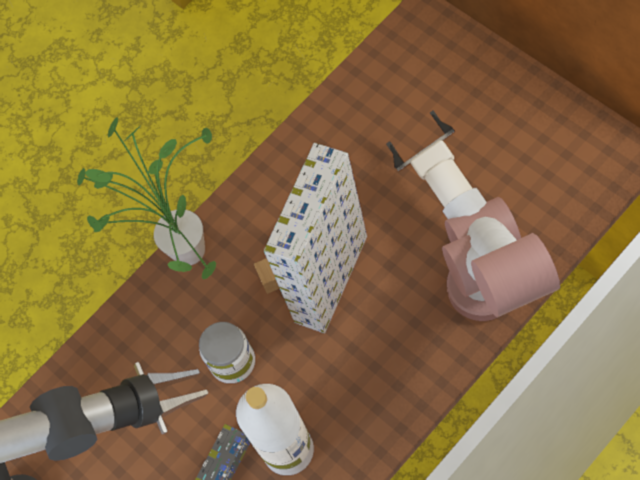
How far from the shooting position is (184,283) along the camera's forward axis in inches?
87.37

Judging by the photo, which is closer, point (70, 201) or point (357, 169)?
point (357, 169)

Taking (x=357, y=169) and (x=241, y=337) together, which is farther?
(x=357, y=169)

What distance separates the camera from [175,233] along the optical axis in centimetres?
217.3

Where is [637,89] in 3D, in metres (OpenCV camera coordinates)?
(0.558, -0.265, 2.130)

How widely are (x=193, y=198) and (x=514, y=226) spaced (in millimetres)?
1312

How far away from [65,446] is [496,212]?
2.619ft

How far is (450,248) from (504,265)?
23.6 centimetres

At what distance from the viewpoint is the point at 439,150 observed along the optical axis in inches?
82.65

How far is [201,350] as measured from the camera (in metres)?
2.049

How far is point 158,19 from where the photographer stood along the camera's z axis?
3416 millimetres

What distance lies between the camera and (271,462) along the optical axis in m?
1.977

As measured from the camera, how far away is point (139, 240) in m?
3.136

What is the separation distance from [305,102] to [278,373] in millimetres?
548

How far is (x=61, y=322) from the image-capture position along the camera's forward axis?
3069mm

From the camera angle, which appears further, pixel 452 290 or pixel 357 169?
pixel 357 169

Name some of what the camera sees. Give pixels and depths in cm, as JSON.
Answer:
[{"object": "jar", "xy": [226, 352], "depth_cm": 204.2}, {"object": "box", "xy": [317, 238], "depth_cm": 191.0}]

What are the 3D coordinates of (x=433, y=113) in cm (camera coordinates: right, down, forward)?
(19.9, -22.2, 212.1)
